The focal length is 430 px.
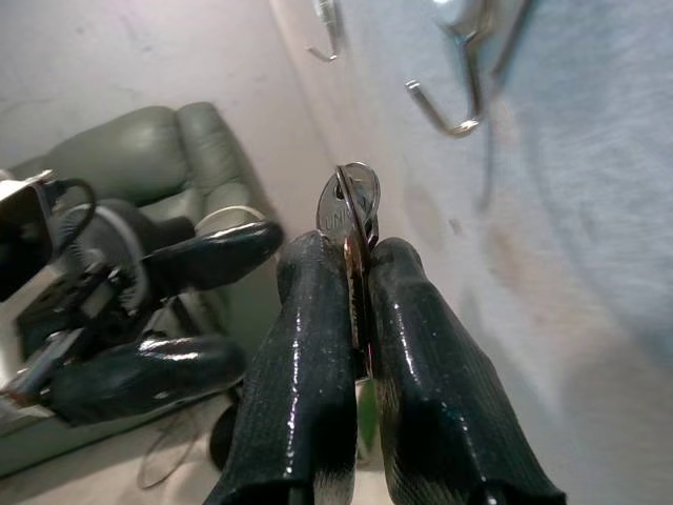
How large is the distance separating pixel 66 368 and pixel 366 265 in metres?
0.135

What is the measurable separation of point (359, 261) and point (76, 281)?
0.542ft

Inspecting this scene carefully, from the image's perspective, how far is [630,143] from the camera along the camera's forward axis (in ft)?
0.253

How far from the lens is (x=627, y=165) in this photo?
80 millimetres

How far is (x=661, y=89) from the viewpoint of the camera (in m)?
0.068

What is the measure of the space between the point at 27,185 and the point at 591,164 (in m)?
0.213

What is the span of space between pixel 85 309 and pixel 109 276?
24 mm

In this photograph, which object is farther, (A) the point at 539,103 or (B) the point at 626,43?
(A) the point at 539,103

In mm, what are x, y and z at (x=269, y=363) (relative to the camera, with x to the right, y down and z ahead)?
(-9, 16, 61)

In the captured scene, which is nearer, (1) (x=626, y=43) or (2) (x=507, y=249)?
(1) (x=626, y=43)

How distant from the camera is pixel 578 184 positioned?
9.4 centimetres

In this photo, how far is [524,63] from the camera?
9.2 cm

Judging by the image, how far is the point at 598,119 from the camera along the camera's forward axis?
0.267 feet

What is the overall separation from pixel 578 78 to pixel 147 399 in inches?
6.17

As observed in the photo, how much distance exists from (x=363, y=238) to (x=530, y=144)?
4.8 cm

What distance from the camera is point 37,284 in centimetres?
19.1

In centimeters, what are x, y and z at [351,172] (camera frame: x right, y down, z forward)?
(0.4, -2.0, 11.0)

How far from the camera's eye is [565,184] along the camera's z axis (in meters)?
0.098

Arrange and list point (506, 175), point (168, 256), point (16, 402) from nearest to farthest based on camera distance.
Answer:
point (506, 175) < point (16, 402) < point (168, 256)

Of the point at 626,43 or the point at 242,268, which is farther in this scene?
the point at 242,268

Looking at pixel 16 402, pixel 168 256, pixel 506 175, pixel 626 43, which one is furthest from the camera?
pixel 168 256

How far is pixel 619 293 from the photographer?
94 millimetres

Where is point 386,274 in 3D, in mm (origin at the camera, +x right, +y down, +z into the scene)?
(10, 5, 84)
